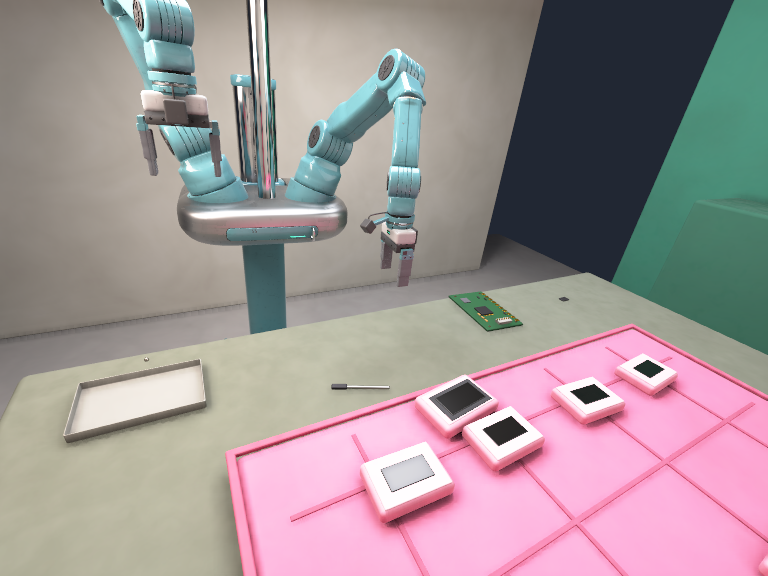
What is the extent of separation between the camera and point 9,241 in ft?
5.545

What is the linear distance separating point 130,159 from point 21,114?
393mm

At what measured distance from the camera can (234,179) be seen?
102.8cm

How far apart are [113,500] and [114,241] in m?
1.768

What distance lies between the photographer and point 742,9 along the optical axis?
1.537m

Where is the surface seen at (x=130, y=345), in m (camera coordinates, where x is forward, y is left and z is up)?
(1.909, 1.349, -0.306)

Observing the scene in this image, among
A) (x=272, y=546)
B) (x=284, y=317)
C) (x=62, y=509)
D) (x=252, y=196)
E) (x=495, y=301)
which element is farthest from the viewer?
(x=284, y=317)

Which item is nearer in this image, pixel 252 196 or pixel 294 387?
pixel 294 387

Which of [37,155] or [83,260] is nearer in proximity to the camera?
[37,155]

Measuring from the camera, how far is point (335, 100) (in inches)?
81.71

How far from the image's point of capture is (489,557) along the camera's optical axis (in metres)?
0.494

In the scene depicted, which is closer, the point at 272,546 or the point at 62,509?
the point at 272,546

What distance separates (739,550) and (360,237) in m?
2.274

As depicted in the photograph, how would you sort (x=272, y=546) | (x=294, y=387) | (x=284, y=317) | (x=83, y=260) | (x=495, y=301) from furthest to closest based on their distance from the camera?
(x=83, y=260) → (x=284, y=317) → (x=495, y=301) → (x=294, y=387) → (x=272, y=546)

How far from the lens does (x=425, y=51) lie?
2.187 metres

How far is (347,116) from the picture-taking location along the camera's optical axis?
3.189ft

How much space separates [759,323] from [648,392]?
3.176 feet

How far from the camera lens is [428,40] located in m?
2.166

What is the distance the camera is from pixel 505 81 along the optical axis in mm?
2540

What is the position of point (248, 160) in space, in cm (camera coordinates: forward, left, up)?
(120.1, 45.4, 42.7)

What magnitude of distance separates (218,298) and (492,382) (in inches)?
77.37

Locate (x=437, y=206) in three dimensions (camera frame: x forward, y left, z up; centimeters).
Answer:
(275.8, -41.1, 62.7)

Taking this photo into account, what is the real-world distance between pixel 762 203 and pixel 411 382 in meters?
1.820
